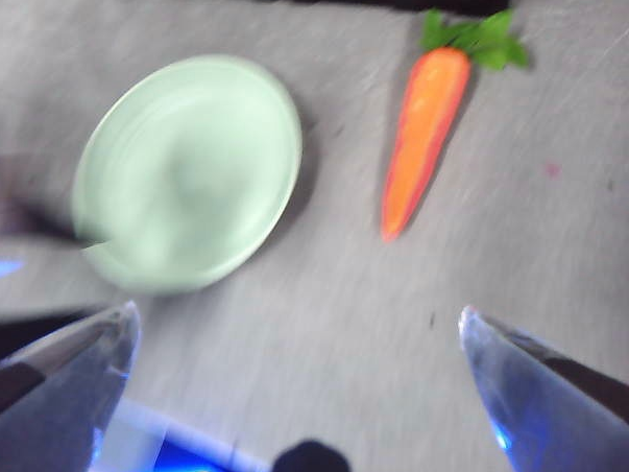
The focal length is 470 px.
tool tip to the green plate located at <186, 172>, distance please
=> approx. 306 millimeters
Please give the horizontal and the vertical move that line up the jaws with the carrot located at <426, 137>.
=> 89 millimeters right, then 11 millimeters up
What's the approach-axis offset to the carrot located at <426, 137> from the fingertips?
=> approx. 224 millimeters
